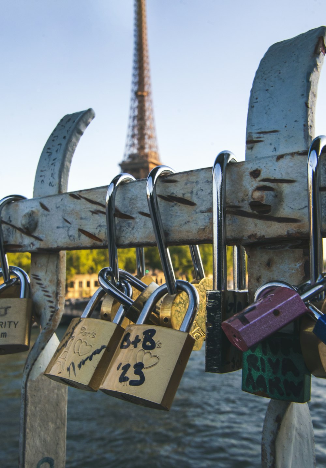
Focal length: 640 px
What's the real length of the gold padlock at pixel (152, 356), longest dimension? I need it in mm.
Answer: 67 millimetres.
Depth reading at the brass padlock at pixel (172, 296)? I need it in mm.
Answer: The brass padlock at pixel (172, 296) sits about 349 millimetres away.
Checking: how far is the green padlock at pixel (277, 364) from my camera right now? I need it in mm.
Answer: I'd say 309 millimetres.
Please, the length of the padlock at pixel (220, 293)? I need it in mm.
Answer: Roughly 113 millimetres at its longest.
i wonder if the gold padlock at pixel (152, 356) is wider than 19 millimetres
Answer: yes
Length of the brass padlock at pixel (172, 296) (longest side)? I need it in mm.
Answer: Roughly 102 millimetres.
